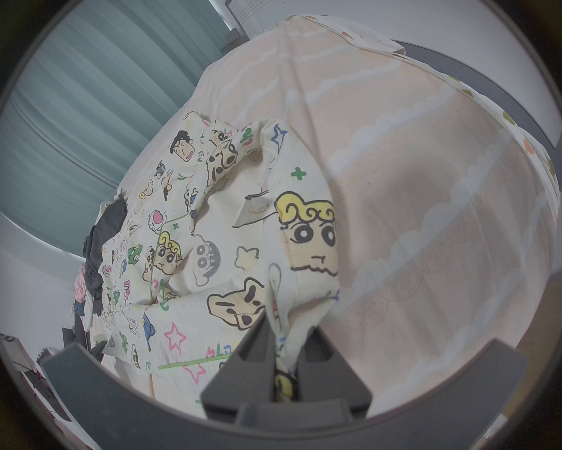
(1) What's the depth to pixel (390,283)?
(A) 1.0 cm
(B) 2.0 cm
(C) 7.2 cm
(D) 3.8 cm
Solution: C
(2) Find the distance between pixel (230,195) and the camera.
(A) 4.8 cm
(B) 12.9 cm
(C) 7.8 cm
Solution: B
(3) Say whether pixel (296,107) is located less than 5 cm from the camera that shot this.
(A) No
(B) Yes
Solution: A
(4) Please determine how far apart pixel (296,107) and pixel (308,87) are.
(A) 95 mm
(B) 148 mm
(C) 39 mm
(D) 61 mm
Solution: C
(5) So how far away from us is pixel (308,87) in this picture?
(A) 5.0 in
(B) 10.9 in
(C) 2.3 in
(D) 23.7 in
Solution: A
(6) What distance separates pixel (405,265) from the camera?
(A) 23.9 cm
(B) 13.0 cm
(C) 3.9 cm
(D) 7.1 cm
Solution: D
